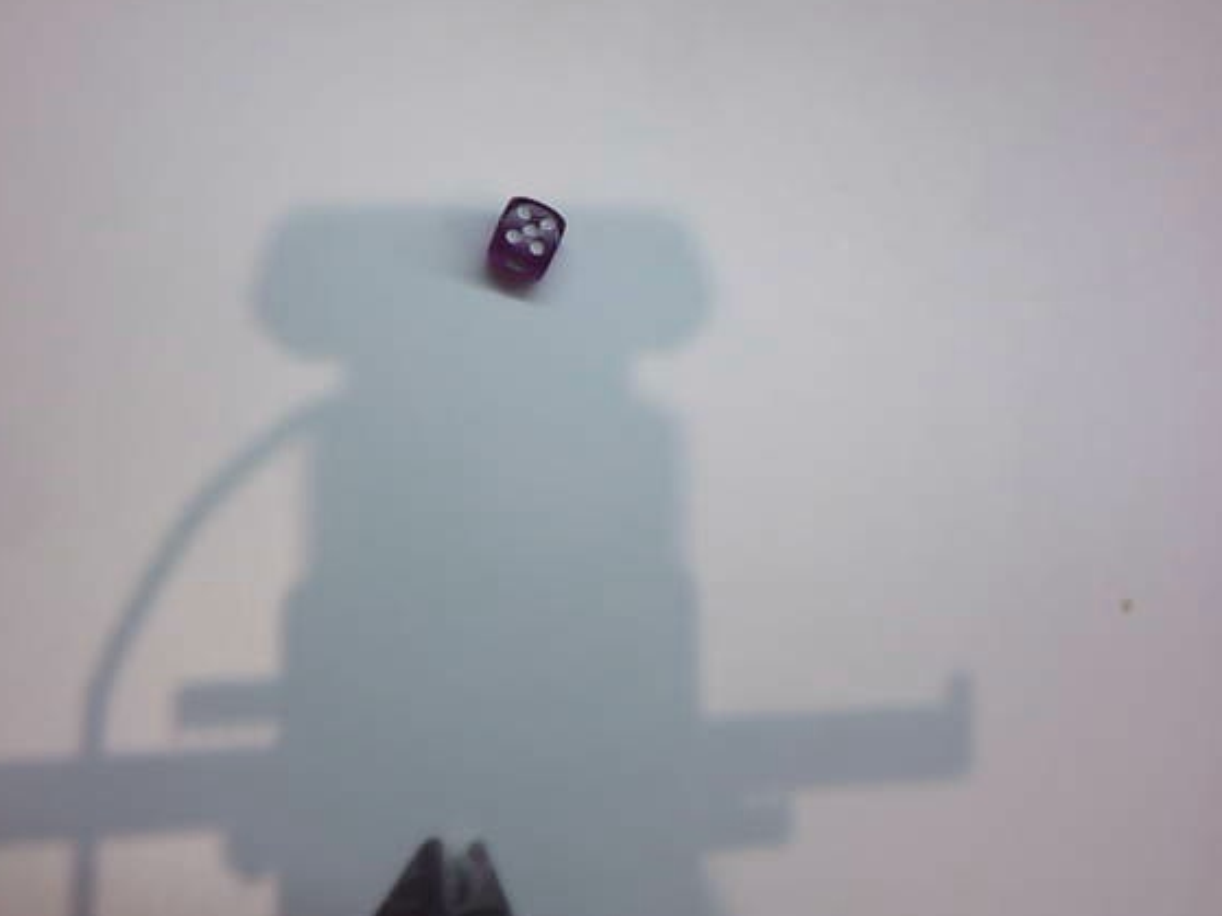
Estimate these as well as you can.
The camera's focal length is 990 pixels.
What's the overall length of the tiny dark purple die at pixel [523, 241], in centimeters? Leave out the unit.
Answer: 1.9
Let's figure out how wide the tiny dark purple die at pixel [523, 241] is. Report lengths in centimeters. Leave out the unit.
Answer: 1.2
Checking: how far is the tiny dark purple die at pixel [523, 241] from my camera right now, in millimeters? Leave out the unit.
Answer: 189
